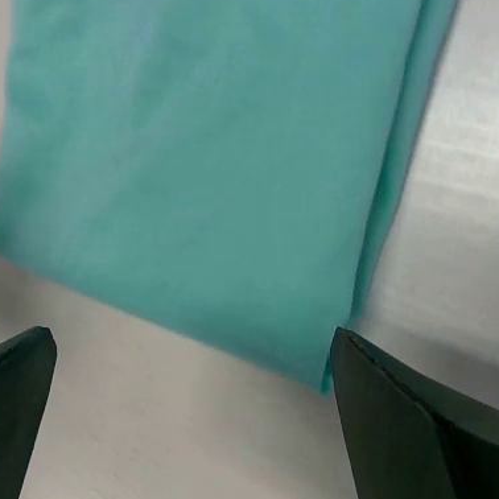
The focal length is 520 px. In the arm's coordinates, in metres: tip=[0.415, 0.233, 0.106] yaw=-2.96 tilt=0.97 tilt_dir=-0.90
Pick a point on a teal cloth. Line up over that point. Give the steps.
Teal cloth: pixel (215, 114)
Spot straight below the gripper: (305, 313)
Offset right in the picture ≈ -0.052 m
Offset up in the picture ≈ 0.090 m
Picture right, in the arm's axes = (cos(yaw), sin(yaw)) = (cos(-2.96), sin(-2.96)) = (-0.984, -0.181)
Picture up, in the arm's axes = (-sin(yaw), cos(yaw)) = (0.181, -0.984)
Move = offset right × picture right + offset up × picture up = -0.052 × (-0.984, -0.181) + 0.090 × (0.181, -0.984) = (0.067, -0.079) m
Goal = tip + move = (0.415, 0.233) + (0.067, -0.079) = (0.482, 0.154) m
Distance to move = √(0.067² + (-0.079)²) = 0.104 m
Lined up before the move (within 0.02 m)? 0.104 ≥ 0.02, so no
